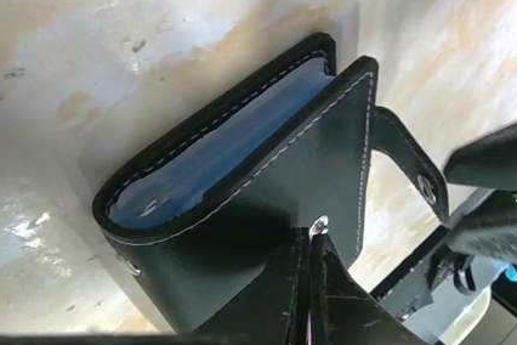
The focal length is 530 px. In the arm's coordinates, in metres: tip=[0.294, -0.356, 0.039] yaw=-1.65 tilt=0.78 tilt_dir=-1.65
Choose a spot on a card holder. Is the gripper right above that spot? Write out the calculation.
Card holder: pixel (254, 171)
Where the gripper would land: (250, 196)
Offset right in the image: about -0.011 m
Offset up in the image: about 0.036 m
Image right, in the arm's axes = (cos(yaw), sin(yaw)) = (cos(-1.65), sin(-1.65)) = (-0.079, -0.997)
Image up, in the arm's axes = (-sin(yaw), cos(yaw)) = (0.997, -0.079)
Move = offset right * image right + offset up * image up = -0.011 * (-0.079, -0.997) + 0.036 * (0.997, -0.079) = (0.037, 0.008) m
Goal = tip + move = (0.294, -0.356) + (0.037, 0.008) = (0.331, -0.348) m
Length of the move = sqrt(0.037^2 + 0.008^2) = 0.038 m
Lined up (within 0.02 m)? 0.038 >= 0.02, so no
